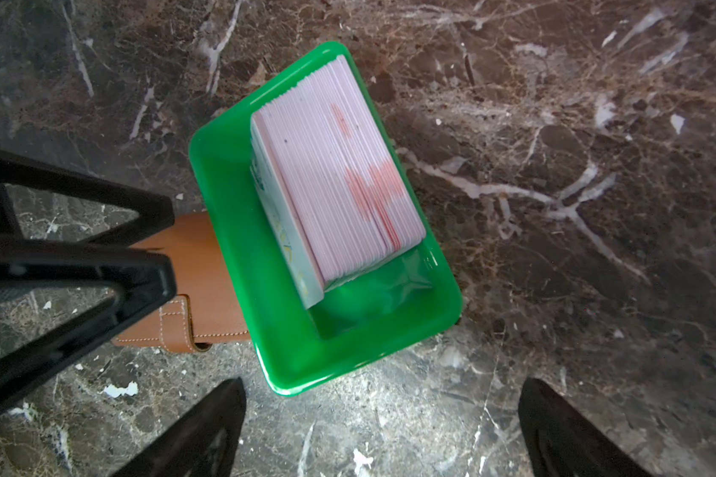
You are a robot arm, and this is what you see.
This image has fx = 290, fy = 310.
Input: In this gripper-camera shot, is the bright green tray near x=284, y=342 positioned within 6 in of the fingertips, measured point to point? Return a boolean.
Output: True
Input: What direction should the gripper shift laterally to get farther from the credit cards?
Output: Right.
Input: To increase the distance from the credit cards, which vertical direction in the image should the gripper take?
Output: Down.
